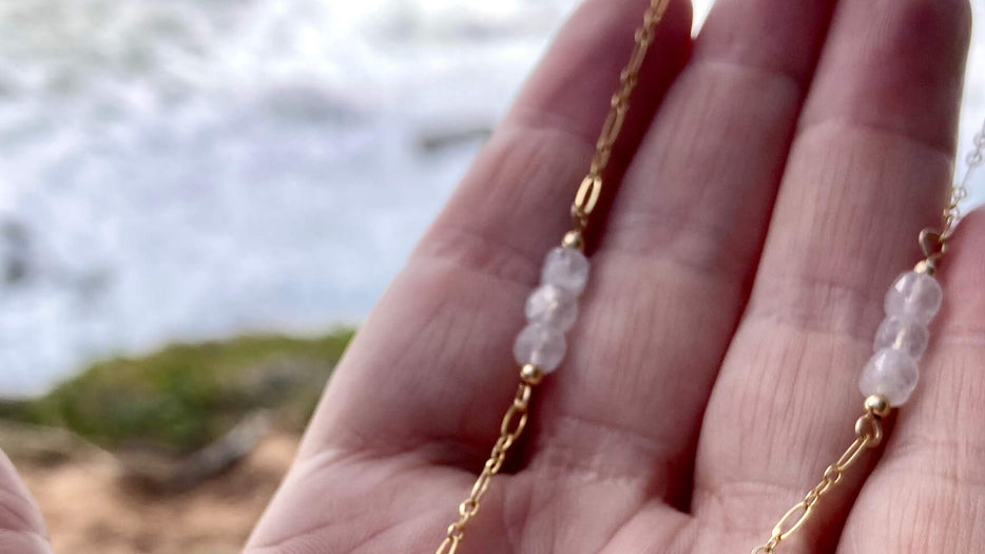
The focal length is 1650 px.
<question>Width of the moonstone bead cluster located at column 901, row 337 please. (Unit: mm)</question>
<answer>5 millimetres</answer>
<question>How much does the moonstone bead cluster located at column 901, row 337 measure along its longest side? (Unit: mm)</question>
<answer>14 millimetres</answer>
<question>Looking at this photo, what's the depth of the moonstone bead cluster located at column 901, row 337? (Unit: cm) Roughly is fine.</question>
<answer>18 centimetres</answer>
